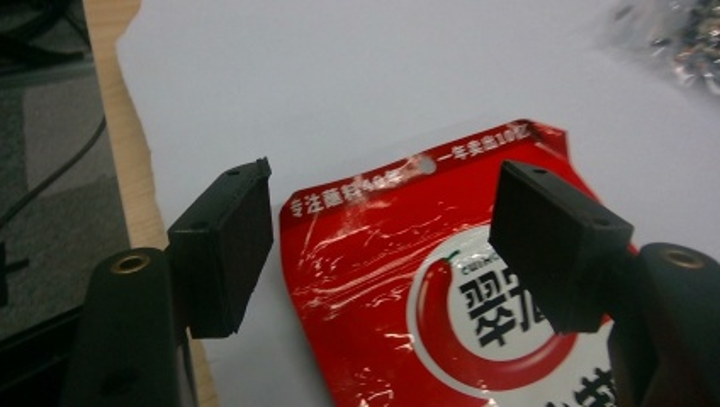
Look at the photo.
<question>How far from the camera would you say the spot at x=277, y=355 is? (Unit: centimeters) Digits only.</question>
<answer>13</answer>
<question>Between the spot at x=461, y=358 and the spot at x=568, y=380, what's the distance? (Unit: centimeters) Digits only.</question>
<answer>4</answer>
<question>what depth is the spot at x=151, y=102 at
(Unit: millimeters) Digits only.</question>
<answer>184</answer>
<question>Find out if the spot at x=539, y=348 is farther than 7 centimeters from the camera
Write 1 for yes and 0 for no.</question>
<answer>1</answer>
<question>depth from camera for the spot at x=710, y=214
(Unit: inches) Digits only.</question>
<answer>8</answer>
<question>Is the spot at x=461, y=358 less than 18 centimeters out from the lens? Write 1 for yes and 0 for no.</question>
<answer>1</answer>
